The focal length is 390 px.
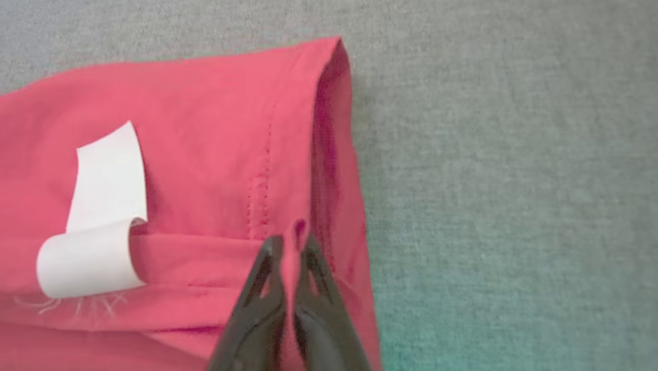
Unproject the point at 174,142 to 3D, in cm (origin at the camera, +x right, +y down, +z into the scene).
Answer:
(-5.3, -1.5, 13.0)

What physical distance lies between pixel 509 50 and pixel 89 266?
165 mm

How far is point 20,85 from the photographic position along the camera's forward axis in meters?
0.18

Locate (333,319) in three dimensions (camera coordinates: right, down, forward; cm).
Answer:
(0.1, 2.5, 7.2)

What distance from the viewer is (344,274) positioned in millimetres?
119

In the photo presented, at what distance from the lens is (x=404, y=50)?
16.4 centimetres

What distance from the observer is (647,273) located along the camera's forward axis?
4.87 inches

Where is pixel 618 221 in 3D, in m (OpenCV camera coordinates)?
(0.091, 0.012, 0.130)

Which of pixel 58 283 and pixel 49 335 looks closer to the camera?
pixel 58 283

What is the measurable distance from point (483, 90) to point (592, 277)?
0.240 feet

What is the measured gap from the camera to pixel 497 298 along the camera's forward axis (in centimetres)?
12.3

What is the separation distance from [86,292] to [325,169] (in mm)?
81

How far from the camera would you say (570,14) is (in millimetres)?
166

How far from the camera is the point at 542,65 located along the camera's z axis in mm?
156

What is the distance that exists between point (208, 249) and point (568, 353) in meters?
0.11

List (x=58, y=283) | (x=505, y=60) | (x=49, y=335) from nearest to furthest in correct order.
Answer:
1. (x=58, y=283)
2. (x=49, y=335)
3. (x=505, y=60)

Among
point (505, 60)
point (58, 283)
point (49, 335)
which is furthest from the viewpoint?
point (505, 60)

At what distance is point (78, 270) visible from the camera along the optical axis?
99 millimetres

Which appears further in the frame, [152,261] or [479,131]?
[479,131]

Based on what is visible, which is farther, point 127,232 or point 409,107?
point 409,107

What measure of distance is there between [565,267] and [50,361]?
0.17 m

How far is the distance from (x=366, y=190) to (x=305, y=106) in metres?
0.04

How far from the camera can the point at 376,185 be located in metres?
0.14
